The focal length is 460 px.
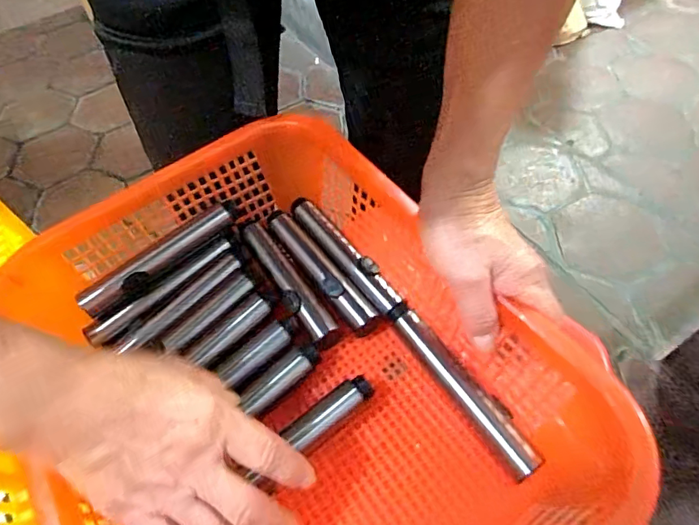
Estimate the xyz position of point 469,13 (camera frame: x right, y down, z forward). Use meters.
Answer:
(0.068, -0.141, 0.258)

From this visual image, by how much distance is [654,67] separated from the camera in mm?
1281

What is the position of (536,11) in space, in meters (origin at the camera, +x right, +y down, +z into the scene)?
(0.098, -0.131, 0.238)

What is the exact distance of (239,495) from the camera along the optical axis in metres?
0.255

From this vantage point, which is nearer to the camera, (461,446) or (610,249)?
(461,446)

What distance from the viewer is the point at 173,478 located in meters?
0.245

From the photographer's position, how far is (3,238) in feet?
1.526

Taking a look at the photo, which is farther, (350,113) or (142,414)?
(350,113)

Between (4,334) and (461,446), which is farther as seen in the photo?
(461,446)

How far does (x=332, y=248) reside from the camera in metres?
0.414

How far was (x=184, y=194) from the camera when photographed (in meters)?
0.401

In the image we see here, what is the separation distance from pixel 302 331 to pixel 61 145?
140.2cm

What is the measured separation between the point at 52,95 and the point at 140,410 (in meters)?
1.588

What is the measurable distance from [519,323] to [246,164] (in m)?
0.272

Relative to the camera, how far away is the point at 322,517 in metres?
0.315

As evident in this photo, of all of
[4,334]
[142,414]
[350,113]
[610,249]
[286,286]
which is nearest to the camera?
[4,334]

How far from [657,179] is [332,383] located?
104.9 cm

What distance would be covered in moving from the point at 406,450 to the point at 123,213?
294mm

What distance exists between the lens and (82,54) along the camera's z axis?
1512mm

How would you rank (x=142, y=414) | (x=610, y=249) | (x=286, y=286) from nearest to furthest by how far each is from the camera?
(x=142, y=414) < (x=286, y=286) < (x=610, y=249)

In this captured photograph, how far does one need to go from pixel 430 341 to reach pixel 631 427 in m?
0.147

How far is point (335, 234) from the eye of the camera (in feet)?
1.383

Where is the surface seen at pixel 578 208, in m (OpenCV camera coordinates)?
(0.520, -0.122, 1.036)
